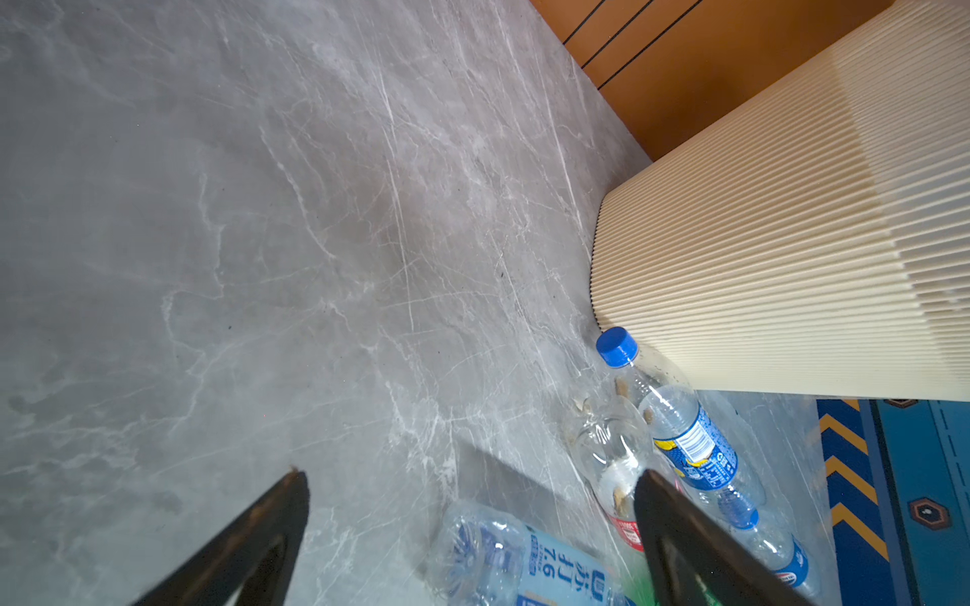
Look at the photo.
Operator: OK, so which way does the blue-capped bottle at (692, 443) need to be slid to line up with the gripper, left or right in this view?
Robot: left
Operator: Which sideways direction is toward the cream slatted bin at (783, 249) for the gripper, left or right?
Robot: right
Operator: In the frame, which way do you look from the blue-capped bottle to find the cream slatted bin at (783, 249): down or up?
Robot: up
